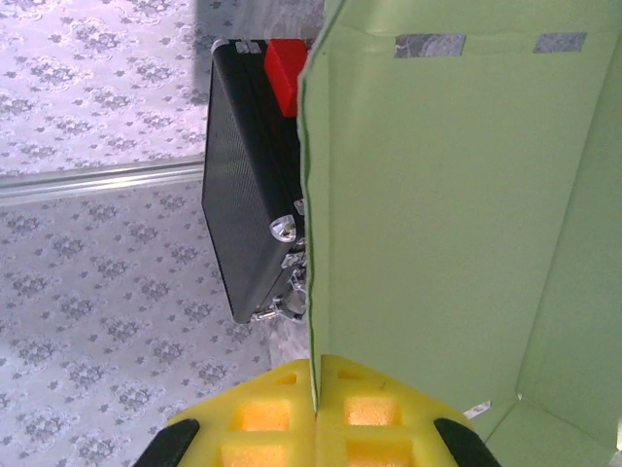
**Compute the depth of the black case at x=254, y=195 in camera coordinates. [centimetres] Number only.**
30.8

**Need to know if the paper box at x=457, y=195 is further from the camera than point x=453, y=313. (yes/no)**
No.

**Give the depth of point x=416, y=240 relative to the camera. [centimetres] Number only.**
14.1

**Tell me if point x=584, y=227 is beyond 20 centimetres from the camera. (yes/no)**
No.

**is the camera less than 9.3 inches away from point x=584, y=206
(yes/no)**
Yes.

